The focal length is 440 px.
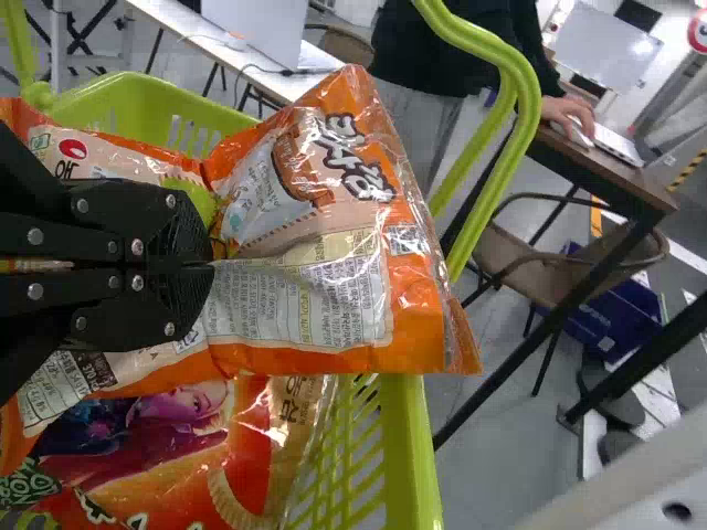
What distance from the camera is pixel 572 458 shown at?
1604 millimetres

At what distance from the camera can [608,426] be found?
1.794 m

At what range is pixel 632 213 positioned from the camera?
85.0 cm

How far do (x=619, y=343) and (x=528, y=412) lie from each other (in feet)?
2.502

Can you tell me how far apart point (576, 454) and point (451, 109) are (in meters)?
1.358

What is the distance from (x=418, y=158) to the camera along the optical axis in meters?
1.217

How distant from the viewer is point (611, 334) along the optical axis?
214.2cm

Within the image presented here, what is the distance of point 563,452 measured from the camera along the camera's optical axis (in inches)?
63.81

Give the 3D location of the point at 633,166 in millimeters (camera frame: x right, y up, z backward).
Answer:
(634, 223, -995)

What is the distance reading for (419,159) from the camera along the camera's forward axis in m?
1.219

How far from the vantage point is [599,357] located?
2199mm

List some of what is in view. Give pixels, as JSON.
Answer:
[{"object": "red-and-orange bag", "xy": [249, 464]}]

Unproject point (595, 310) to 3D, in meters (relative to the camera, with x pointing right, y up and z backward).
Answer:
(1.174, -0.240, -2.140)

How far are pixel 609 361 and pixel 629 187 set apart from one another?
169.2 centimetres
